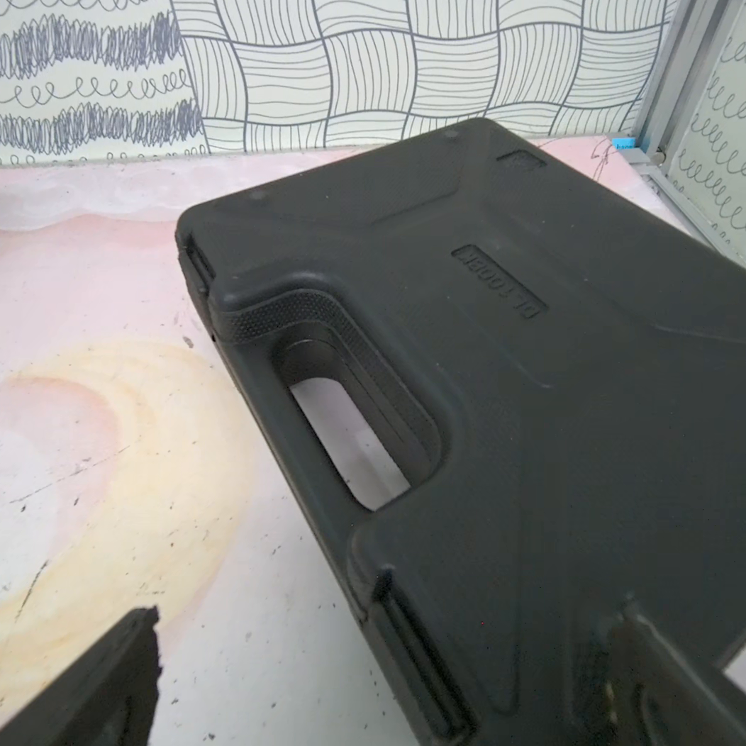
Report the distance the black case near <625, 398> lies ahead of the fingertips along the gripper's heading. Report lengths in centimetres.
6.7cm
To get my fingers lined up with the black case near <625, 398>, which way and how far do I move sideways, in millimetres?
77mm to the right
